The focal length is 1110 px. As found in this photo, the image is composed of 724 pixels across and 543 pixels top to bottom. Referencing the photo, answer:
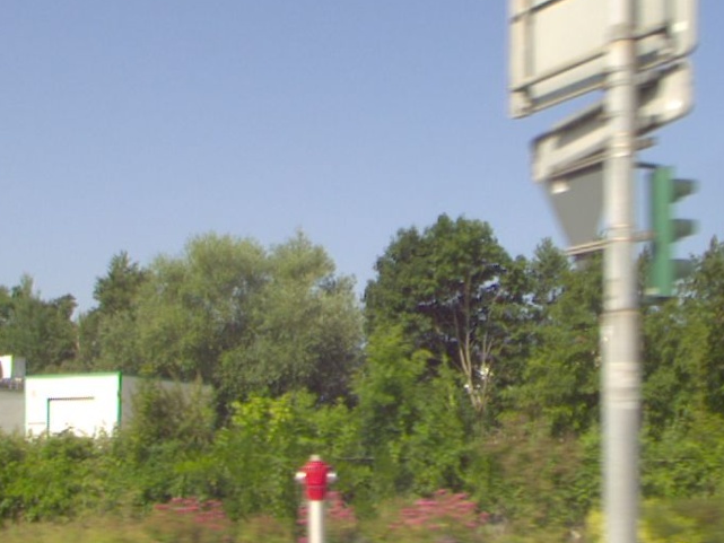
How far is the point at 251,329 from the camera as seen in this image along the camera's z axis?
2668 inches

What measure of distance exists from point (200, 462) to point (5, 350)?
57.8m

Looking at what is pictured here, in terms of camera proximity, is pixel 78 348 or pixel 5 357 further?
pixel 78 348

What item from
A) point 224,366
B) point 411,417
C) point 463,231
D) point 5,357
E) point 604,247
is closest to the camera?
point 604,247

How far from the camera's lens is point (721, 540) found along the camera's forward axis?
9.91m

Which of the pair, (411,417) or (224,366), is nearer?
(411,417)

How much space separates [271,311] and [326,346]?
3.77m

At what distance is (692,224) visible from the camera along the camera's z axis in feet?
24.7

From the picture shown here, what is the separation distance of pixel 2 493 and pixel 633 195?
23036mm

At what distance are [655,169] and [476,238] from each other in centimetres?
5040

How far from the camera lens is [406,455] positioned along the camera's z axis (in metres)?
24.6

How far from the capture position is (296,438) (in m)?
25.5

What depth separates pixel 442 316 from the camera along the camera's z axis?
6144 centimetres

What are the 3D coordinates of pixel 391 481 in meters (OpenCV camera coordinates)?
(0.65, 4.48, 24.41)

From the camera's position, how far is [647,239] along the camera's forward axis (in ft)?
24.2

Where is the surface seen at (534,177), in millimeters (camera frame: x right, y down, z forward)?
(1317, -675, 8764)

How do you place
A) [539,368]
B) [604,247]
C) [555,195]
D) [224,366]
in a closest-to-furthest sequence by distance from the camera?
[604,247]
[555,195]
[539,368]
[224,366]

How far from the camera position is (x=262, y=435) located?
25870 millimetres

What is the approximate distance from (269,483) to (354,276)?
47.7 meters

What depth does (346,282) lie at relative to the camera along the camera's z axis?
7200cm

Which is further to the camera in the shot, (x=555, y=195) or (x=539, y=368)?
(x=539, y=368)

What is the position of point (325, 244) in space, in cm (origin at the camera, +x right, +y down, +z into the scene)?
(-226, -153, 6938)

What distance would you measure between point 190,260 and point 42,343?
17881 millimetres
